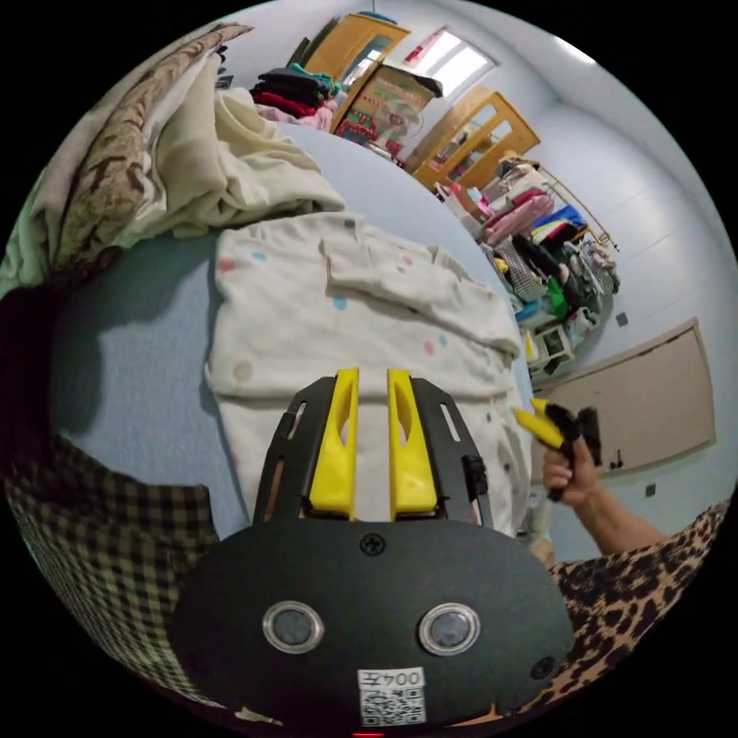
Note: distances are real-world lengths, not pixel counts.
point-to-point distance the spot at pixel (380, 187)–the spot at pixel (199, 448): 66.6 centimetres
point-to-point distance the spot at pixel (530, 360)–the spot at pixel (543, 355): 16.5 centimetres
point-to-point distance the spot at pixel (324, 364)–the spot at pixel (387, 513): 18.3 centimetres
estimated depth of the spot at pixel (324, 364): 22.8 centimetres
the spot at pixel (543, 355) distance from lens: 153.3 centimetres
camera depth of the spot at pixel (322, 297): 24.8 centimetres
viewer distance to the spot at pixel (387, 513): 22.0 centimetres
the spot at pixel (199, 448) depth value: 15.5 centimetres
